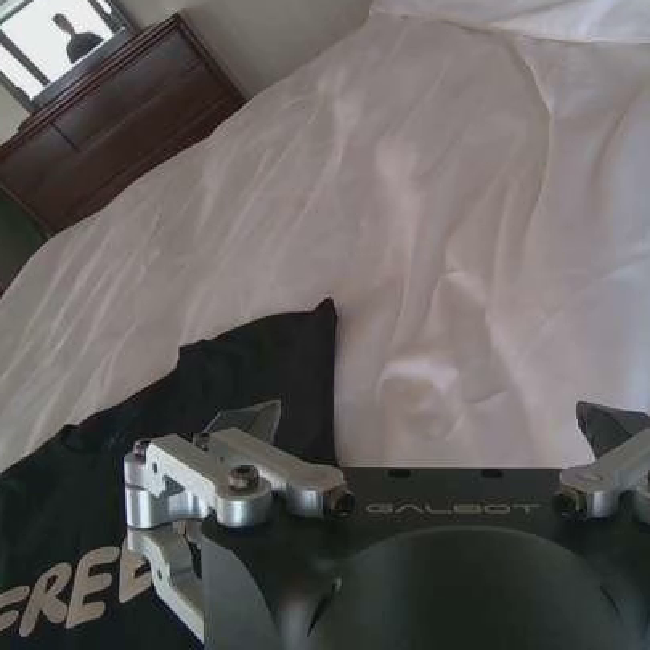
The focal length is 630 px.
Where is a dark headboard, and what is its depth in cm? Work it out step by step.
Location: (159, 95)
Edge pixels: (18, 203), (210, 56)
Apparent size = √((210 - 18)² + (203 - 56)²) = 242 px
Real size ≈ 112.0 cm
Distance = focal length · real size / apparent size = 630 · 112.0 / 242 = 291.6 cm
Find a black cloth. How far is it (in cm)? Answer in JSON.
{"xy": [45, 578], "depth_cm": 47.9}
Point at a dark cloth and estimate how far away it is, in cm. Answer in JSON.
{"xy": [81, 44], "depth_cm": 306.5}
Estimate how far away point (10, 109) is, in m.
3.108
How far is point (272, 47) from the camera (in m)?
3.327
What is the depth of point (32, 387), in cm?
85.0
